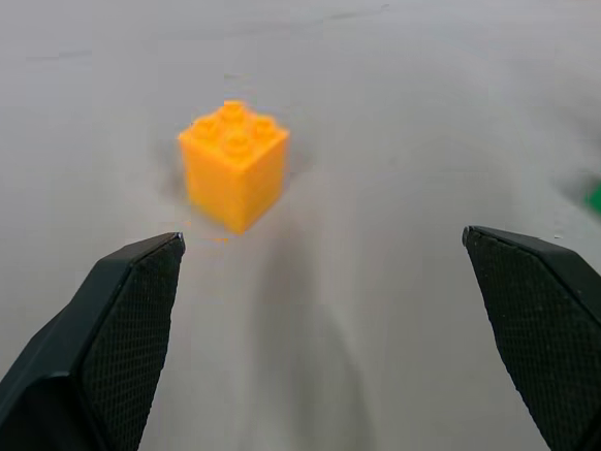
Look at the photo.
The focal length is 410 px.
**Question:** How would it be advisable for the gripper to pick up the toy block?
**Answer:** Grip it gently by opposite sides.

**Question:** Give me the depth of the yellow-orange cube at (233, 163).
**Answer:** Roughly 6.0 in.

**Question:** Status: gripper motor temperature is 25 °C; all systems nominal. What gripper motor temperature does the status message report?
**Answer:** 25 °C.

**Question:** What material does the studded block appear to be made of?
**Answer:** The block appears to be made of plastic.

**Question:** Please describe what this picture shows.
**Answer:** The picture shows a yellow-orange studded block resting on a smooth grey surface between two dark, textured gripper fingers, with part of a green object visible at the right edge.

